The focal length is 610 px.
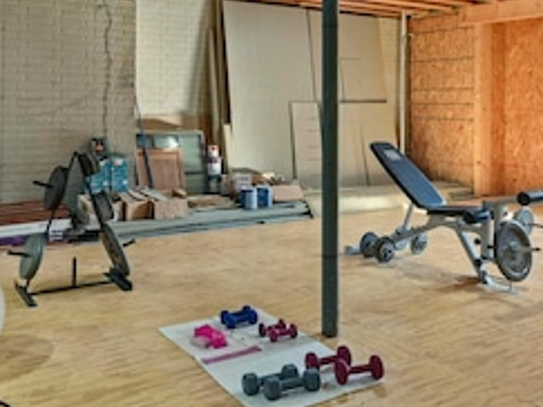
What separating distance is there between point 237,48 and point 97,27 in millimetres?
1958

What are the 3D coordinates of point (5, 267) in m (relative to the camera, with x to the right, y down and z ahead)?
(-2.07, 0.46, 4.83)

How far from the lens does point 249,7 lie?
7.80 m

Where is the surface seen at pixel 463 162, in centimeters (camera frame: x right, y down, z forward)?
(273, -64, 871)

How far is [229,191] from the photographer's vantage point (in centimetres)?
716

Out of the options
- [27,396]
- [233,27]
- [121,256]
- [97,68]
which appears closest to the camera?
[27,396]

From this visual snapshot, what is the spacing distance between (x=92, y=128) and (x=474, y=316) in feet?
14.5

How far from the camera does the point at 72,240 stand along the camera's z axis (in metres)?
5.59

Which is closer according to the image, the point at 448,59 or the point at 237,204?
the point at 237,204

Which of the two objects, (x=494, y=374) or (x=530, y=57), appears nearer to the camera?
(x=494, y=374)

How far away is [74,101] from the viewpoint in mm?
6406

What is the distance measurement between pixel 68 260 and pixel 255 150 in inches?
130

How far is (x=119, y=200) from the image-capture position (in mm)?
6077

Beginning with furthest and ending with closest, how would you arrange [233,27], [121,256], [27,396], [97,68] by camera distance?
[233,27] > [97,68] > [121,256] > [27,396]

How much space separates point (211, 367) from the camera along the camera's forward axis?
10.1ft

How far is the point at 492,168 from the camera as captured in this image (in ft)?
28.3

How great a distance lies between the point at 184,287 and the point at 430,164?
19.0 feet

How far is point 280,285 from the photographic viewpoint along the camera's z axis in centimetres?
446

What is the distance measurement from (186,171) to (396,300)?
155 inches

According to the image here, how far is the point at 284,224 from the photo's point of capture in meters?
6.60

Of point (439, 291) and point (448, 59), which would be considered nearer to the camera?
point (439, 291)

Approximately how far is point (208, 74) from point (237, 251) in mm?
3205

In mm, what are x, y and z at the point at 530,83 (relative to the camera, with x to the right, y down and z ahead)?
(3538, -1671, 8186)
